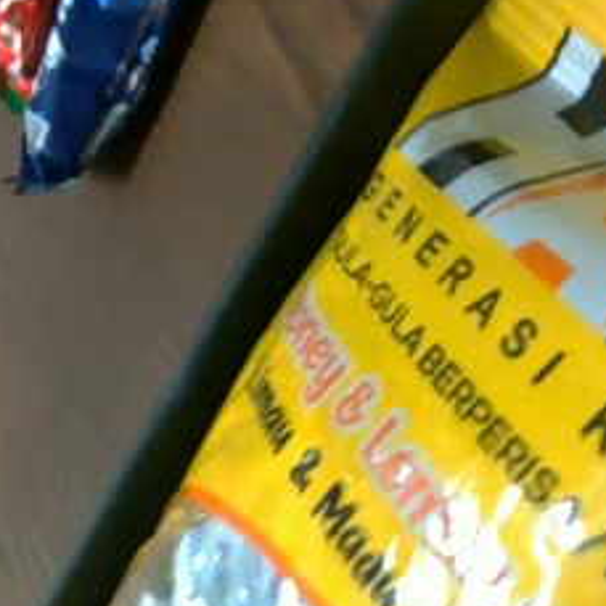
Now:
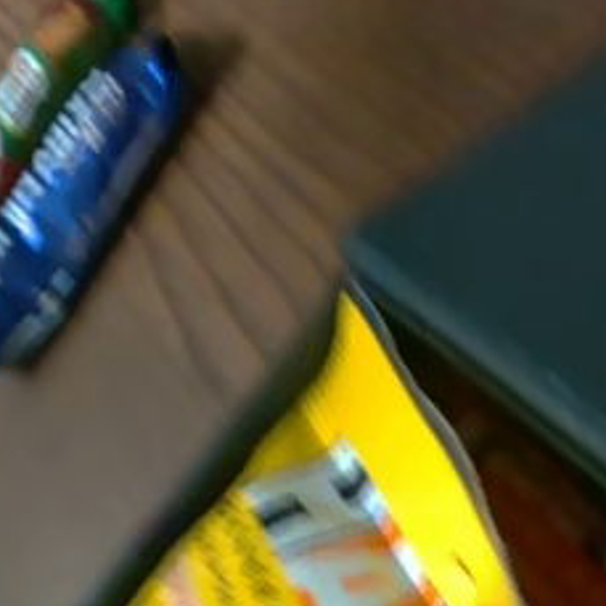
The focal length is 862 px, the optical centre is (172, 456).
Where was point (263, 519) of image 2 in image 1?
[441, 179]
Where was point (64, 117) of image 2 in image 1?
out of view
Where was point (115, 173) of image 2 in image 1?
out of view
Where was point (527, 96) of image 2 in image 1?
out of view
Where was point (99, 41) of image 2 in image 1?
out of view
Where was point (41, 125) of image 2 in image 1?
out of view
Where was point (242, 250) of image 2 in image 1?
out of view
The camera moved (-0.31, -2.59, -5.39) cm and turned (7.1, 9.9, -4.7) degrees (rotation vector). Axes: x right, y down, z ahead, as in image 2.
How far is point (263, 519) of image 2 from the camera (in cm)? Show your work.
Same point in image 1: (441, 179)
Lens distortion: small
Corrected for the turn = (441, 179) rotated by (-7.1, -9.9, 4.7) degrees = (295, 317)
Shift in y = 317 - 519 = -202 px
Pixels from centre = 317 - 456 = -139 px
Depth = (focal length · move down - pixels from centre · move ahead) / shift = (862 · (-2.59) - (-139) · (-5.39)) / (-202) = (-2232.58 - 749.21) / (-202) = -2981.79 / (-202) = 14.8 cm
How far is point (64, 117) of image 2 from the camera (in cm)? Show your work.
Same point in image 1: out of view, so can't triangulate
Estimated depth ≈ 29.7 cm
